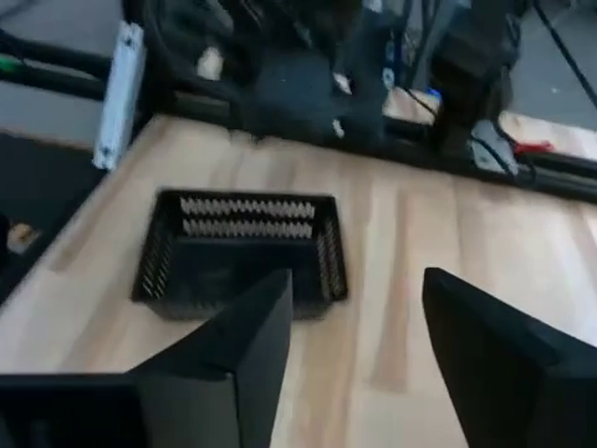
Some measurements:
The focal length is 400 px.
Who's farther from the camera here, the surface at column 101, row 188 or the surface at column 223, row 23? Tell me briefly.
The farther one is the surface at column 101, row 188.
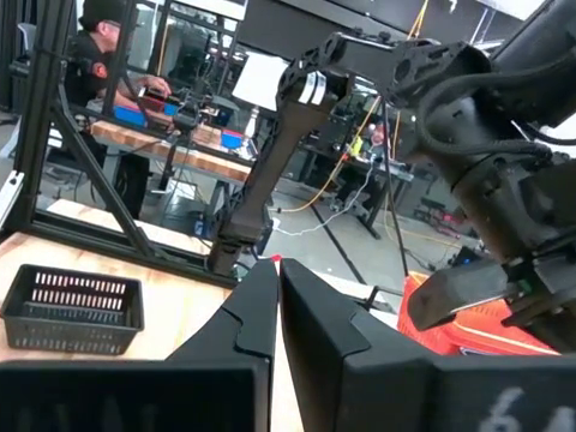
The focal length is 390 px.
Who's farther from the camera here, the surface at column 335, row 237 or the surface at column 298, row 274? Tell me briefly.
The farther one is the surface at column 335, row 237.
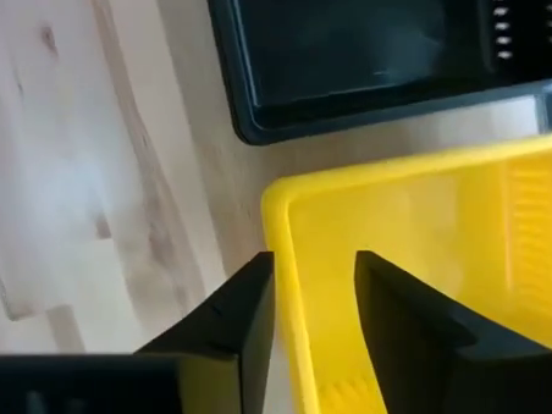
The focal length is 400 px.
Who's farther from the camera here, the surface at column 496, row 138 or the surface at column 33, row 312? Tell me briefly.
The farther one is the surface at column 496, row 138.
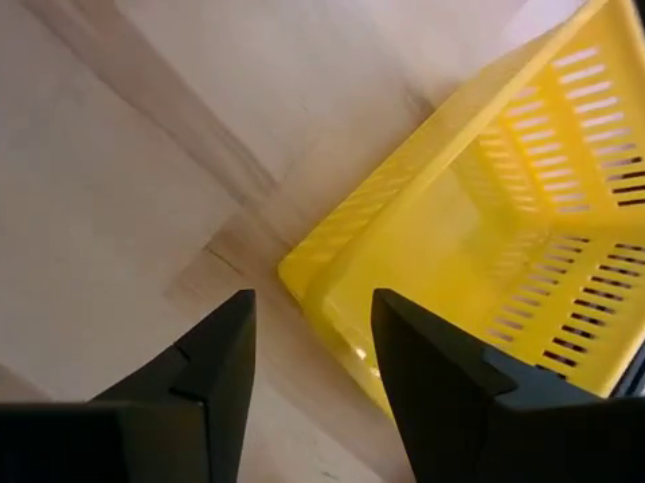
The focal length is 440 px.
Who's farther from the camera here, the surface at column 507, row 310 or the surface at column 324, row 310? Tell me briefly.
The farther one is the surface at column 507, row 310.
